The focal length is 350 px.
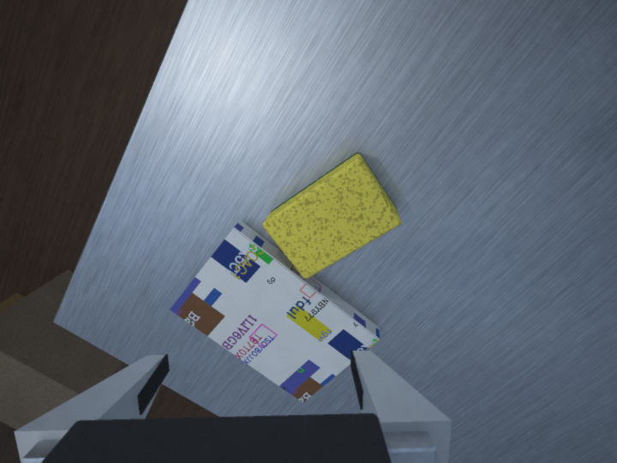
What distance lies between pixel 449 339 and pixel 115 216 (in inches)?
14.06

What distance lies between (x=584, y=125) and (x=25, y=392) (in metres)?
1.604

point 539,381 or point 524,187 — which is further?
point 539,381

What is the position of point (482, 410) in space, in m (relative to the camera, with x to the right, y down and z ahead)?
(0.191, 0.196, 0.382)

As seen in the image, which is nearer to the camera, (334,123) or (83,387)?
(334,123)

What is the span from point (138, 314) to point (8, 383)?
1203mm

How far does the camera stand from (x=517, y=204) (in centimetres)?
29.4

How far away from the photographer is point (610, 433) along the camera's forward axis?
37.3cm

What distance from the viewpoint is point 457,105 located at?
10.65 inches

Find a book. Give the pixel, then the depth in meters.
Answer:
(273, 315), 0.344 meters

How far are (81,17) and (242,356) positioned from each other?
1.275 metres

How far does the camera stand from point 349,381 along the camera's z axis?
1.279ft

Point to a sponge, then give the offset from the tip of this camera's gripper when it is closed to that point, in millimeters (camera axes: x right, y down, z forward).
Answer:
(332, 217), offset (39, -61, 147)

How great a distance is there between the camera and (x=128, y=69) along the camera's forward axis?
3.774 ft

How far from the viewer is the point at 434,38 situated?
0.256 meters

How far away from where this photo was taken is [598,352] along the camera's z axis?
33.8 cm

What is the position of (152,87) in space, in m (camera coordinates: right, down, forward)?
(-0.132, -0.121, 0.294)

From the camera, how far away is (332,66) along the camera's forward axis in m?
0.271
